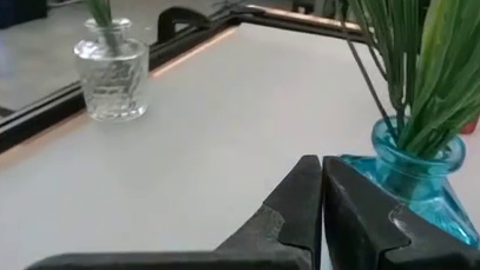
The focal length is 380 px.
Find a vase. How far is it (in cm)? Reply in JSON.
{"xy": [112, 53], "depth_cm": 37.6}
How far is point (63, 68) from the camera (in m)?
2.46
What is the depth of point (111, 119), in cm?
40.0
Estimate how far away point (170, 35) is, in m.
0.69
